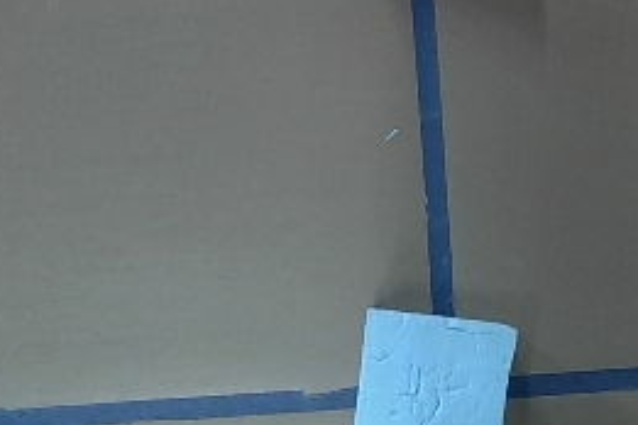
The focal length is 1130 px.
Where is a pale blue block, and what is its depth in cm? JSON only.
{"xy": [436, 370], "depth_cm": 45.8}
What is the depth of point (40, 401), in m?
0.521
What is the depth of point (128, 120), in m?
0.510
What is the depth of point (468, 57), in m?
0.506
